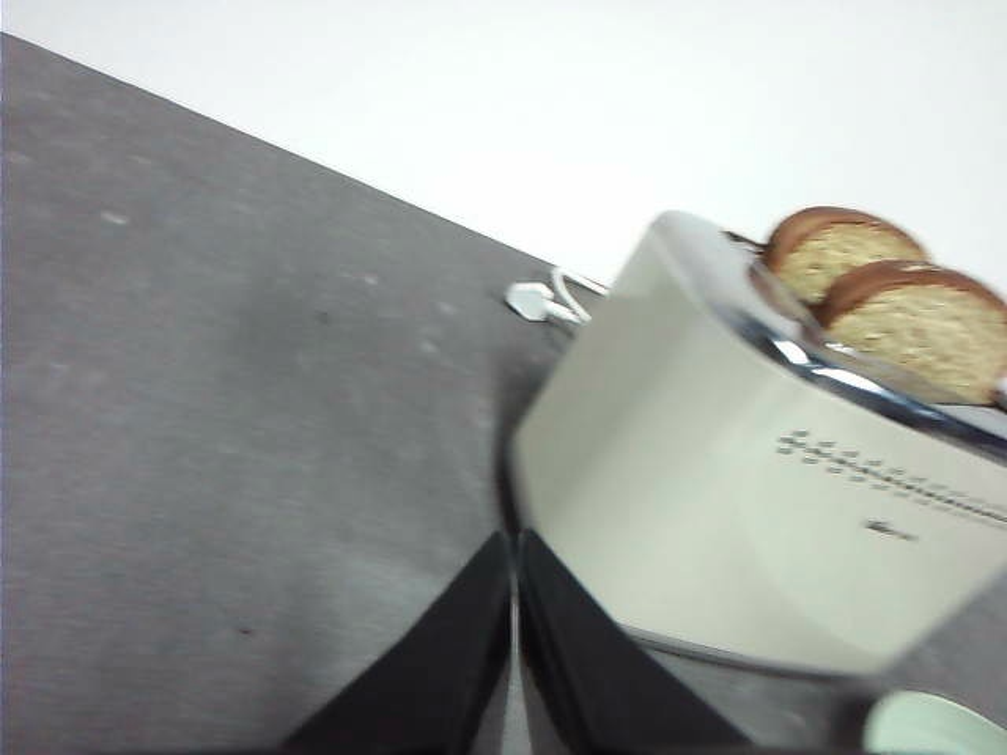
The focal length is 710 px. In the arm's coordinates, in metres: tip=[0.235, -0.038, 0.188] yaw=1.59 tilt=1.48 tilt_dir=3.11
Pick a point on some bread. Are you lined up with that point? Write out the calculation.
Bread: at (922, 327)
Going straight down, the gripper lands: below the image
Error right in the image ≈ 0.178 m
Error up in the image ≈ 0.195 m
Image right, in the arm's axes = (cos(yaw), sin(yaw)) = (cos(1.59), sin(1.59)) = (-0.019, 1.000)
Image up, in the arm's axes = (-sin(yaw), cos(yaw)) = (-1.000, -0.019)
Move = error right · image right + error up · image up = 0.178 · (-0.019, 1.000) + 0.195 · (-1.000, -0.019) = (-0.198, 0.174) m
New position = tip + move = (0.235, -0.038) + (-0.198, 0.174) = (0.037, 0.136) m
Distance to move = √((-0.198)² + 0.174²) = 0.264 m
Lined up (within 0.02 m)? 0.264 ≥ 0.02, so no
